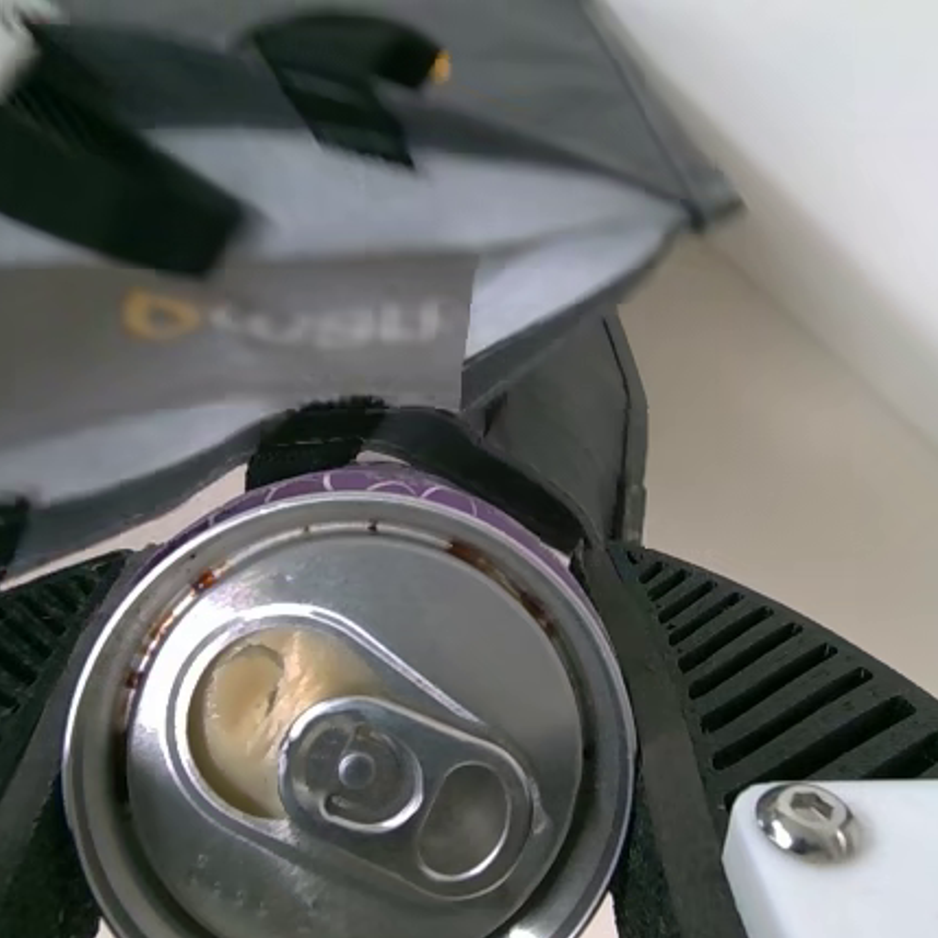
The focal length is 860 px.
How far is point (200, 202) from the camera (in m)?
0.216
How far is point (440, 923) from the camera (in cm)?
8.4
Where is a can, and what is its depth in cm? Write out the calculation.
Pixel: (350, 764)
Endpoints: (78, 842), (620, 678)
Size in the image = sqrt((620 - 78)^2 + (842 - 678)^2) = 566 px
True size ≈ 5.5 cm
Depth = focal length * true size / size in the image = 860 * 5.5 / 566 = 8.4 cm
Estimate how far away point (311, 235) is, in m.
0.242
